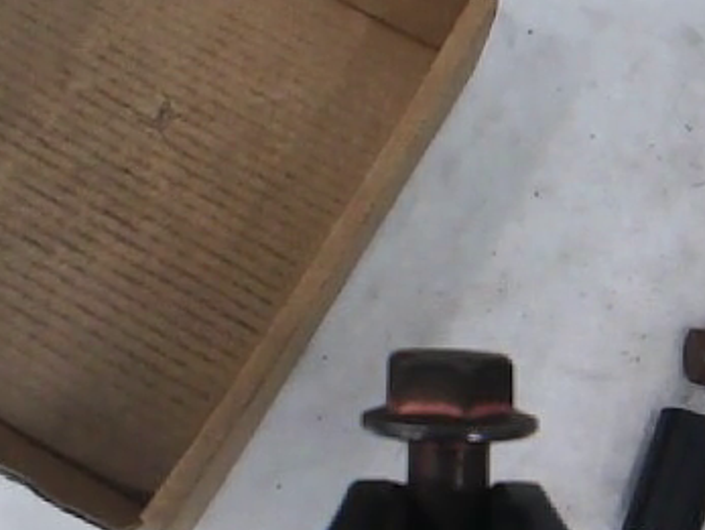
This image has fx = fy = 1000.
In terms of distance to the camera, between the box at (338,244) and pixel (500,504) the larger belongs to the box at (338,244).
Of the bolt at (450,419) and pixel (185,301), the camera is farther from pixel (185,301).
Seen from the camera, of pixel (254,108) and pixel (70,476) the further one is pixel (254,108).
From where the picture was taken, pixel (612,332) is about 259 millimetres away.
Pixel (177,429) has a depth from the camera of 256 millimetres.
In this image, the depth of pixel (653,102) is roughly 278 millimetres.
The distance separating the bolt at (450,419) and the box at (338,244) is roughly 127 millimetres.
